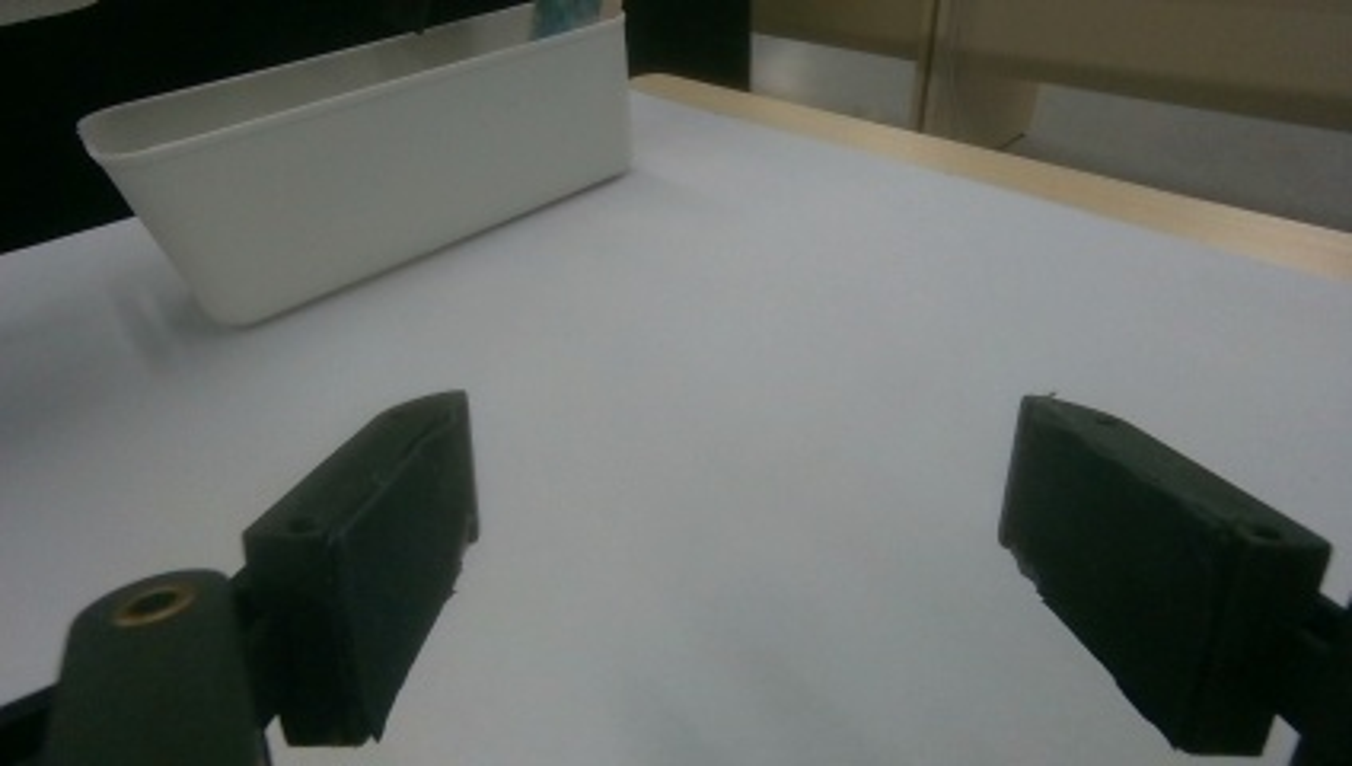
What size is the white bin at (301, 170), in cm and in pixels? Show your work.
Physical size ≈ 25.7 cm
Edges: (145, 223), (625, 104)
Size in pixels = √((625 - 145)² + (223 - 104)²) = 495 px
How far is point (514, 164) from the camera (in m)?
0.396
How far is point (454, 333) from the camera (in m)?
0.333
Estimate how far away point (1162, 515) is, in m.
0.070
